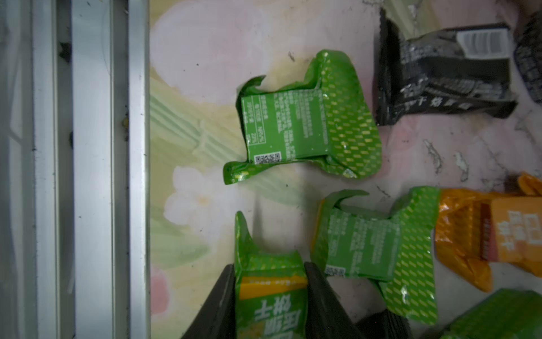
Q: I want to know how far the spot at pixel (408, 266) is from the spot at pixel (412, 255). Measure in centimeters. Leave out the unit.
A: 0.6
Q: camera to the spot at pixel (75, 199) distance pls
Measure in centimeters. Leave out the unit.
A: 10.7
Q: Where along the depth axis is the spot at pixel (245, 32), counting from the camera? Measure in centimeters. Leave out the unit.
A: 10.9
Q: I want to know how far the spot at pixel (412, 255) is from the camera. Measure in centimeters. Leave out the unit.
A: 10.0
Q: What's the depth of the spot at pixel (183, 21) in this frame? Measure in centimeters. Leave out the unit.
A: 10.8
